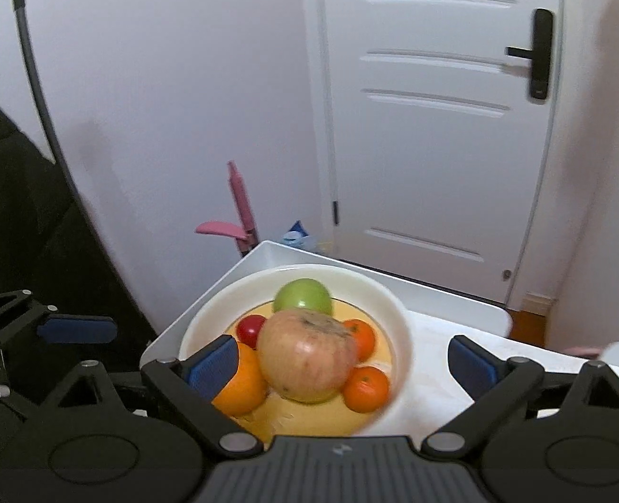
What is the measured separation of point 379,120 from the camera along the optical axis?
114.3 centimetres

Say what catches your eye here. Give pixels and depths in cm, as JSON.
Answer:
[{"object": "large apple", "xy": [308, 356], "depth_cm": 22.5}, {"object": "bowl", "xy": [398, 325], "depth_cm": 30.1}]

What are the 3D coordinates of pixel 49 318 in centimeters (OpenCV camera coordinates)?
(-16.3, 4.0, 17.3)

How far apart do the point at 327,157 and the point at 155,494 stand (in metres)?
1.360

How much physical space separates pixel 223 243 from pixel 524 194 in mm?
975

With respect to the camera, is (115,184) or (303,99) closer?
(115,184)

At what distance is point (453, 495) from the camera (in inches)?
1.61

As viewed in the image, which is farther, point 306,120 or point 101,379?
point 306,120

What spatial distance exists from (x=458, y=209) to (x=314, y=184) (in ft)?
1.855

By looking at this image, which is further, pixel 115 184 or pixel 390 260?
pixel 390 260

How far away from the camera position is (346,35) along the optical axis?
102.2cm

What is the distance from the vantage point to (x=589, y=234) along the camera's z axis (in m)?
0.852

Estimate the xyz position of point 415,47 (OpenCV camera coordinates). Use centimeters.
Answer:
(31.7, -63.9, 93.4)

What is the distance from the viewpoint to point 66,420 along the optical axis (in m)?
0.055

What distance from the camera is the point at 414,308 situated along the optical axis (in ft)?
1.095

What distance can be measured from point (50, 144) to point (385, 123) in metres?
1.026

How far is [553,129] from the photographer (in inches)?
32.62

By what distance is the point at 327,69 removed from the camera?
1.131 m
